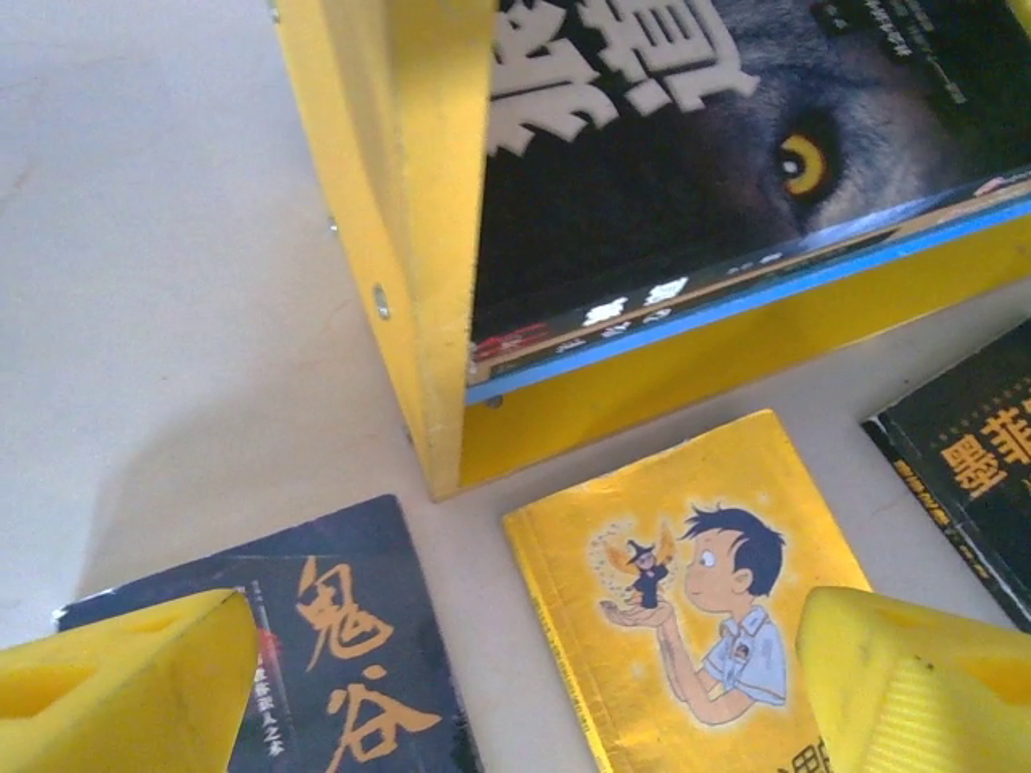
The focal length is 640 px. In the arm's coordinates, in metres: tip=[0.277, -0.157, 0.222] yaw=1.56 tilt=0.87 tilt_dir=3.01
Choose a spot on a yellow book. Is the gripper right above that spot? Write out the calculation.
Yellow book: pixel (693, 611)
Where the gripper would land: (467, 647)
Gap right in the picture ≈ 0.100 m
Gap up in the picture ≈ 0.014 m
Picture right, in the arm's axes = (cos(yaw), sin(yaw)) = (cos(1.56), sin(1.56)) = (0.011, 1.000)
Picture up, in the arm's axes = (-sin(yaw), cos(yaw)) = (-1.000, 0.011)
Move = gap right * picture right + gap up * picture up = 0.100 * (0.011, 1.000) + 0.014 * (-1.000, 0.011) = (-0.013, 0.100) m
New position = tip + move = (0.277, -0.157) + (-0.013, 0.100) = (0.264, -0.057) m
Length of the move = sqrt((-0.013)^2 + 0.100^2) = 0.101 m
Lined up (within 0.02 m)? 0.101 >= 0.02, so no
